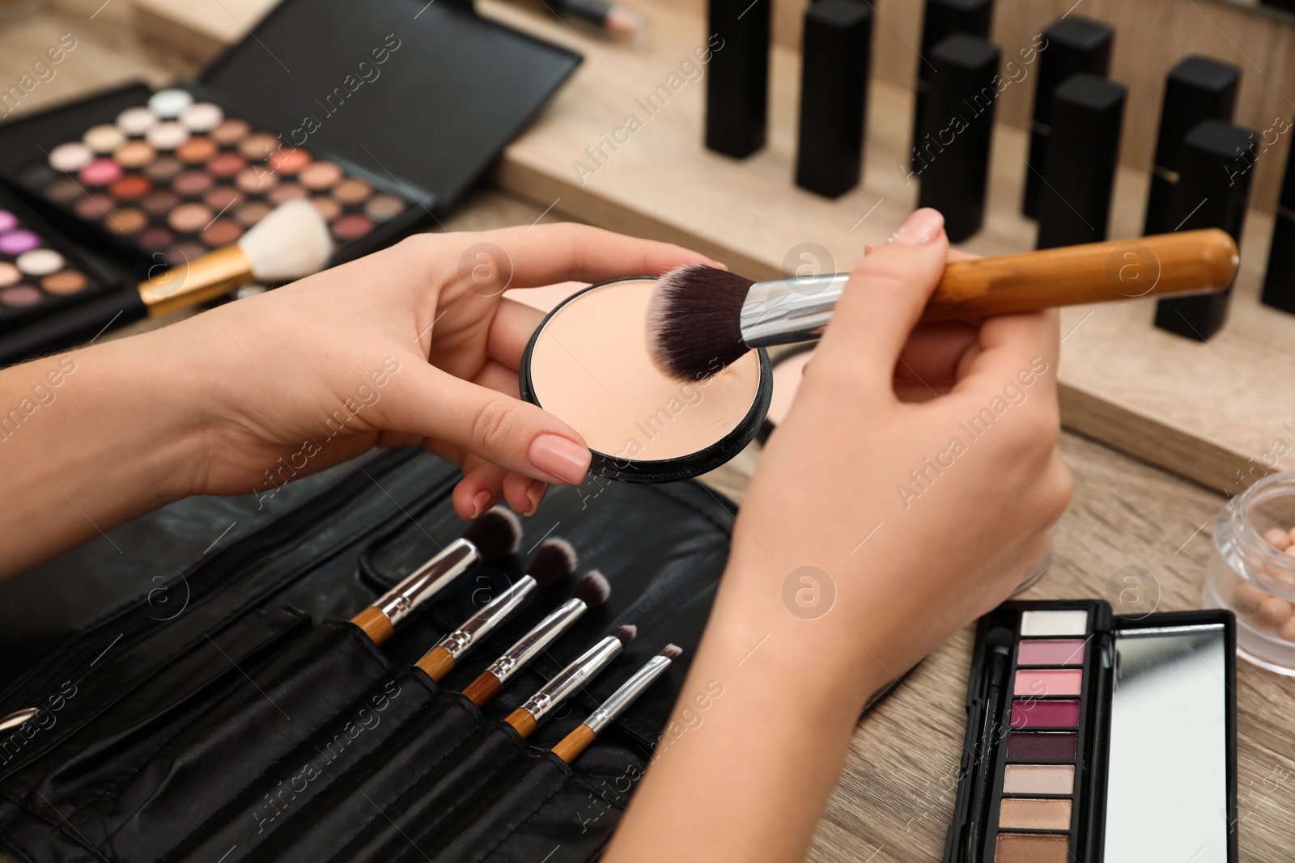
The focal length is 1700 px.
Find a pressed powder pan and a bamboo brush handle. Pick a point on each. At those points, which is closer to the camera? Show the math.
Pressed powder pan: at (639, 394), depth: about 54.1 cm
Bamboo brush handle: at (1085, 274), depth: about 43.8 cm
Compare the depths: 43.8 < 54.1
Answer: bamboo brush handle
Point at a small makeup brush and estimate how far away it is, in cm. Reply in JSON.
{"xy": [964, 290], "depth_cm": 45.9}
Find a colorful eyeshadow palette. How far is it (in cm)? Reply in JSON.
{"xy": [197, 181], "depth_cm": 76.2}
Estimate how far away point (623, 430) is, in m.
0.533
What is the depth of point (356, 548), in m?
0.593
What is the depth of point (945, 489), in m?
0.434
